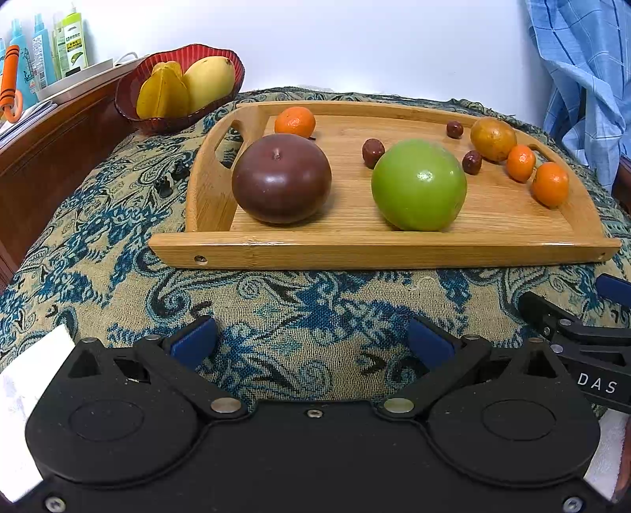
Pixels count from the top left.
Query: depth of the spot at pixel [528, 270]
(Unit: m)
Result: 0.176
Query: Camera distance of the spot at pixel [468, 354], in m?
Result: 0.080
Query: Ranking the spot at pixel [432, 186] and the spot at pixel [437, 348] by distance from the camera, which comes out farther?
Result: spot at pixel [432, 186]
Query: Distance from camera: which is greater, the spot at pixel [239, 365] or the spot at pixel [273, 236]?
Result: spot at pixel [273, 236]
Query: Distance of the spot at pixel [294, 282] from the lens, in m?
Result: 0.173
